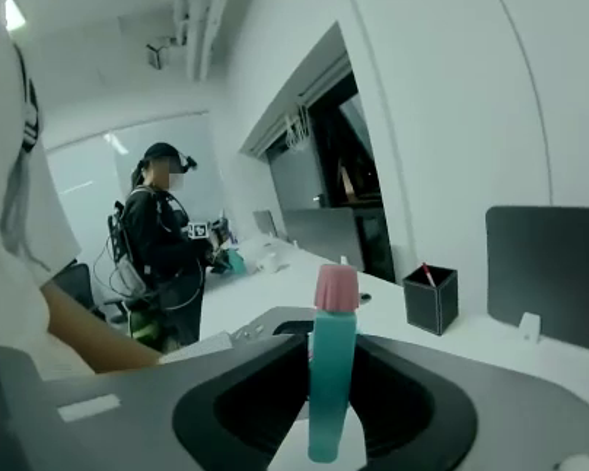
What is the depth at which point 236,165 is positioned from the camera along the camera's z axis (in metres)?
2.548

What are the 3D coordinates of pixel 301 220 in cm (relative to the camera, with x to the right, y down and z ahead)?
(3.3, -7.5, 113.1)

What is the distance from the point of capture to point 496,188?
1.368 feet

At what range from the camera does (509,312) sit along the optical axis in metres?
0.283

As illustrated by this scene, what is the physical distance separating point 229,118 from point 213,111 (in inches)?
8.29

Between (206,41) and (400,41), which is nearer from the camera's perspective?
(400,41)

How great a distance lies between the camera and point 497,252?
0.284m

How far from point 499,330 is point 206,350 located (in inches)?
19.50

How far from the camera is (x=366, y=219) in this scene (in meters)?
1.395

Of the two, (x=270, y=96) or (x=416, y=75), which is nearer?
(x=416, y=75)

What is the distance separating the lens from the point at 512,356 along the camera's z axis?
9.54 inches

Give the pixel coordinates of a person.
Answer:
(161,239)

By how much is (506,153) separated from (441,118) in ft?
0.686

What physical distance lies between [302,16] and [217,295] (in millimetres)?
1380

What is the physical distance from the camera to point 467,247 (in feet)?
1.793

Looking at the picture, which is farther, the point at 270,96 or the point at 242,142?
the point at 242,142

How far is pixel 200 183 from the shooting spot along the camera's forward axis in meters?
2.458

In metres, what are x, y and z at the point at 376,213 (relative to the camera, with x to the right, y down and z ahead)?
(0.492, -0.129, 1.249)
